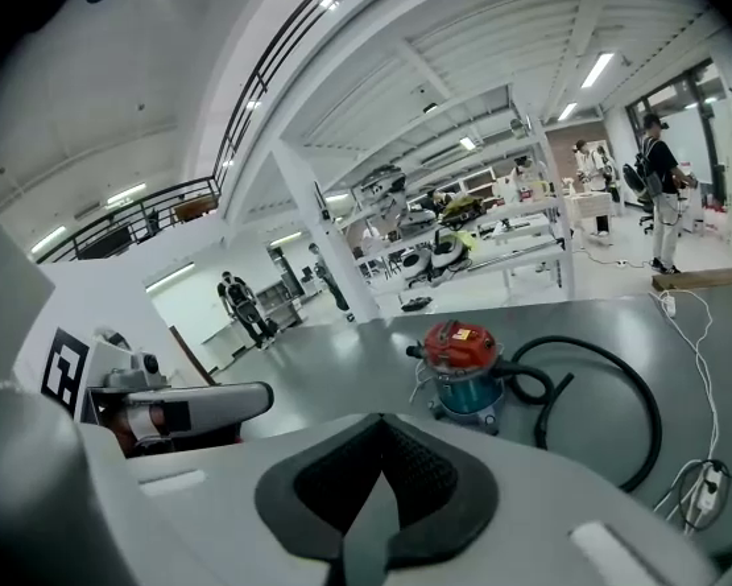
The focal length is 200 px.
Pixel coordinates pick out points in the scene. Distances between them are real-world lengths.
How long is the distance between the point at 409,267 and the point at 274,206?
156.96 inches

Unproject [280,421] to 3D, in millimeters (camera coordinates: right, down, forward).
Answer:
(-728, 1042, 1396)

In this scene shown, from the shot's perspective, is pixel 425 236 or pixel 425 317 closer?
pixel 425 236

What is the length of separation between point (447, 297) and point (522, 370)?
6.123ft

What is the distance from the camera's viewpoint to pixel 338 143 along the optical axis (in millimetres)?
3024

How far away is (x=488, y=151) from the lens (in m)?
1.047

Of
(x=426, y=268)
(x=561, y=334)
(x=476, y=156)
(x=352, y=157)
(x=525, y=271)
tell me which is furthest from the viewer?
(x=352, y=157)

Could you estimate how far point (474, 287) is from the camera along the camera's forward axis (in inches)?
91.44

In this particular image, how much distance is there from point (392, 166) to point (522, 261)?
1272 mm

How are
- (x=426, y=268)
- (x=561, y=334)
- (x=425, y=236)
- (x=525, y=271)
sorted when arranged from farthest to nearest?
(x=525, y=271), (x=426, y=268), (x=425, y=236), (x=561, y=334)

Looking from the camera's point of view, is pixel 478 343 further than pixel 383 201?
No

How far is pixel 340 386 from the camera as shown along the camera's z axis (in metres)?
1.515

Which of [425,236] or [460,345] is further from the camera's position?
[425,236]

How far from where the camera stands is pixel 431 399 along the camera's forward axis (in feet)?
2.972

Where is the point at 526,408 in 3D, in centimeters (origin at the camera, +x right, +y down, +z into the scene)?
(72.4, 50.8, 64.8)

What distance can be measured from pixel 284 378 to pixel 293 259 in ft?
14.479

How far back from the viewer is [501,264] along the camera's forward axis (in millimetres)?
1345

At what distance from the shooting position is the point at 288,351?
2931mm

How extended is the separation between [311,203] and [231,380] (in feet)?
9.940

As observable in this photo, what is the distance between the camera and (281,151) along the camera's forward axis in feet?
6.355

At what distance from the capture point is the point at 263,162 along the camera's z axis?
2.239 m

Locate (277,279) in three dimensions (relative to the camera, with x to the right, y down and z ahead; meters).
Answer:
(-2.473, -0.414, 5.420)

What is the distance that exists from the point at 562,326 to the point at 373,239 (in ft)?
6.188
